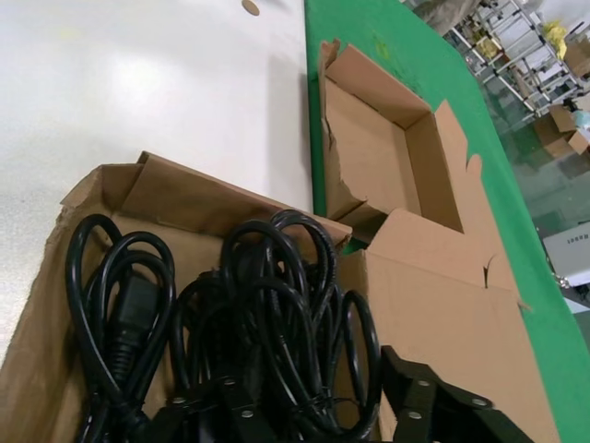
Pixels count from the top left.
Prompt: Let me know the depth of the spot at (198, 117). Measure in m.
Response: around 0.334 meters

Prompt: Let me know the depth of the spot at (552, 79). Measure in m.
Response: around 4.396 meters

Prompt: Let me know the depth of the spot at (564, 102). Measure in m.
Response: around 4.470 meters

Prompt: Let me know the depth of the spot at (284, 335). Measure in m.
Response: around 0.191 meters

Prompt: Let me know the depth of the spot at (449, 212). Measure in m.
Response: around 0.463 meters

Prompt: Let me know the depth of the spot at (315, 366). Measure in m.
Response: around 0.191 meters

